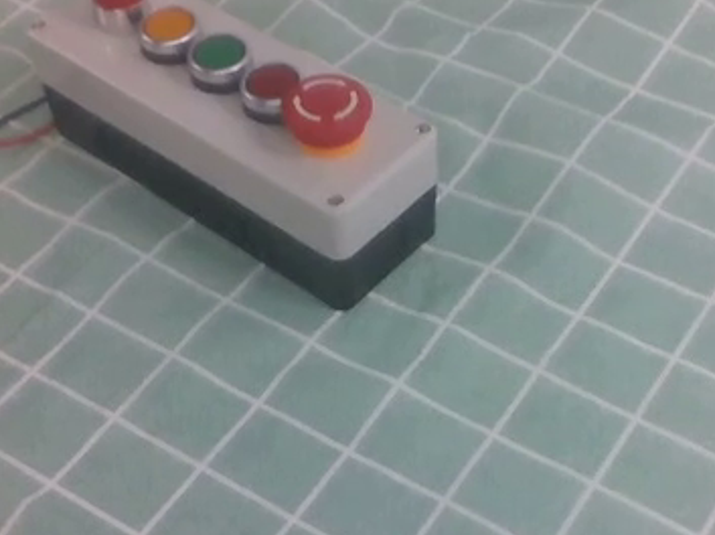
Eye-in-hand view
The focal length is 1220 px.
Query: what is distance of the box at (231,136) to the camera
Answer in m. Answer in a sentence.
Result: The depth of the box at (231,136) is 0.539 m.
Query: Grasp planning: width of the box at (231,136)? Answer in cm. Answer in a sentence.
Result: To grasp the box at (231,136), the gripper must open about 9.4 cm.
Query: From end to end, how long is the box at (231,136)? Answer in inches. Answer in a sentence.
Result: Along its longest axis, the box at (231,136) measures 8.4 in.
